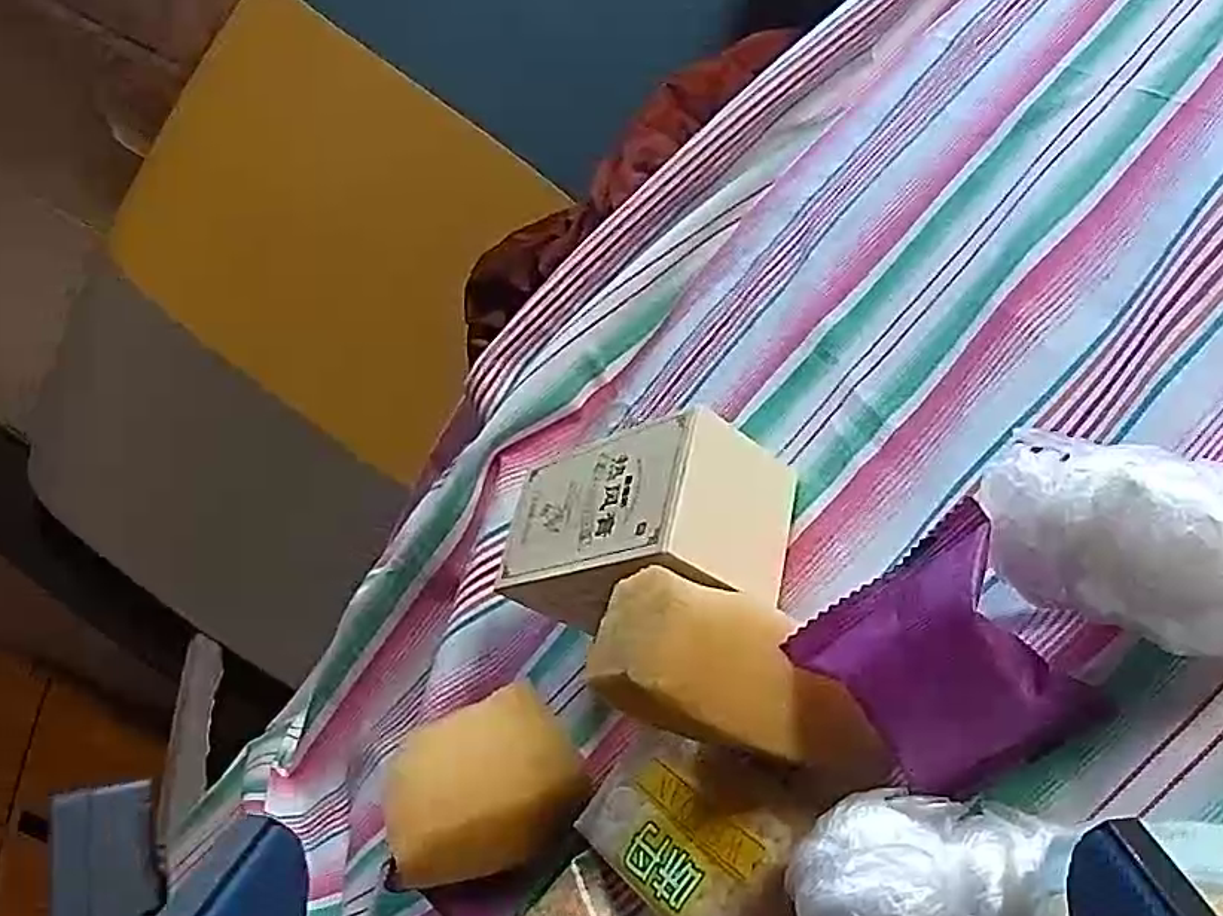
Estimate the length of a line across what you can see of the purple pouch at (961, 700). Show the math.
True size ≈ 5.3 cm
Edges: (880, 576), (1006, 770)
Apparent size = √((1006 - 880)² + (770 - 576)²) = 231 px
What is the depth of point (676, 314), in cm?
42.3
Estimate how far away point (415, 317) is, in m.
0.92
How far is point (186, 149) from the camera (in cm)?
81.4
